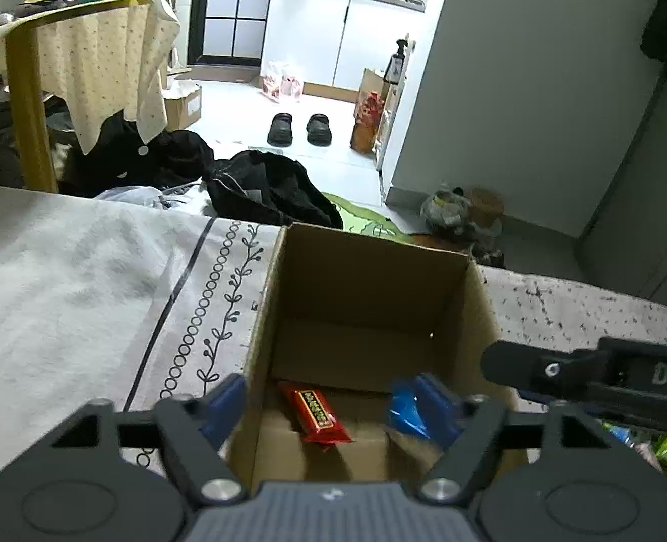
Prompt: distance from camera to point column 167, row 153, in mm?
Response: Maybe 1182 millimeters.

Prompt: the depth at point column 466, row 163, in mm?
Response: 1283 millimeters from the camera.

Prompt: If I'm looking through this camera, how far away is point column 583, row 95, in mm?
Response: The depth is 1029 millimeters.

Prompt: Point column 104, row 450 or point column 266, row 302: which one is nearer the camera?
Response: Point column 104, row 450 is closer.

